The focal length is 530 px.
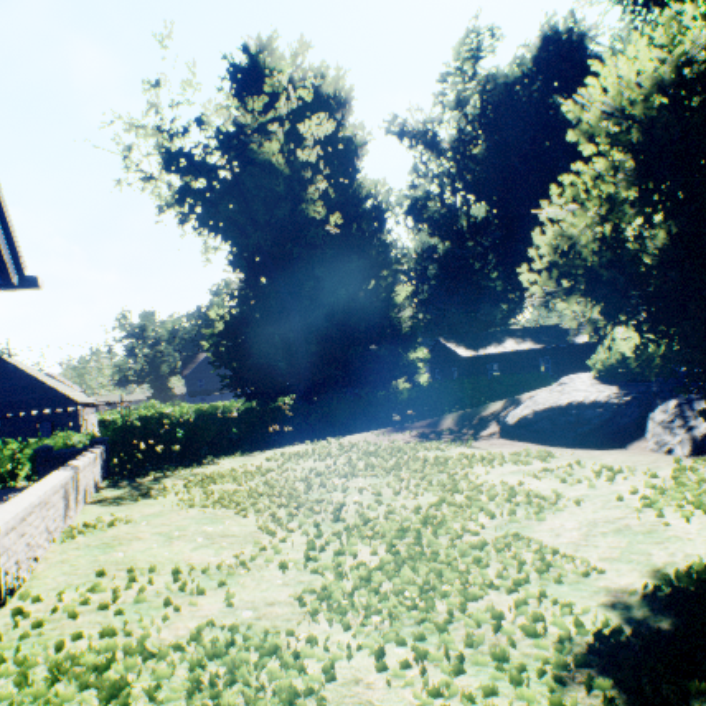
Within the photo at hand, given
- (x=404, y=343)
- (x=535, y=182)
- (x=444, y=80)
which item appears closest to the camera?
(x=404, y=343)

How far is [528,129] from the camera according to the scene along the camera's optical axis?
3922 cm

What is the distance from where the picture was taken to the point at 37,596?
5125 mm

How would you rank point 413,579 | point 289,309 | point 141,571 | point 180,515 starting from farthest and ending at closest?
point 289,309, point 180,515, point 141,571, point 413,579

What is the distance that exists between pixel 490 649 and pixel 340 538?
312 centimetres

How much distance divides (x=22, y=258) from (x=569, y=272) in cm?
594

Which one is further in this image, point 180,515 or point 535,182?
point 535,182

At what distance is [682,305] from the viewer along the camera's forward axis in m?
5.42

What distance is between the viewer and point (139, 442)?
22.7 metres

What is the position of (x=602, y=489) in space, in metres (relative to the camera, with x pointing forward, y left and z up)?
(7.36, -3.45, -1.89)

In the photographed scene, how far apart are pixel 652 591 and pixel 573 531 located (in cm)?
170

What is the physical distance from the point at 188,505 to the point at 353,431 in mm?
17514

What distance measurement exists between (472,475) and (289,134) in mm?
29116

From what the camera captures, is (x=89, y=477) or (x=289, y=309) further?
(x=289, y=309)

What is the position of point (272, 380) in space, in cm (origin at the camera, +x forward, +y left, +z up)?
(3107, 477, -164)

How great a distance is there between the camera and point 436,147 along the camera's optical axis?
43.7m

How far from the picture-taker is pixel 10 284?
5513 millimetres

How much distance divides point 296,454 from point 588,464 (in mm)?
7775

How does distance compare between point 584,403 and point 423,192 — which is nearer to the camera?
point 584,403

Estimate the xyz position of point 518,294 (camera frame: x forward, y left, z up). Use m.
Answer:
(45.12, -13.92, 4.88)

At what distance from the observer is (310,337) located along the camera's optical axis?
28.8 m

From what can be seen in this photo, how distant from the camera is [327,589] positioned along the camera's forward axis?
4.85 m

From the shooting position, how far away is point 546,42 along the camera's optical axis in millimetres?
35139
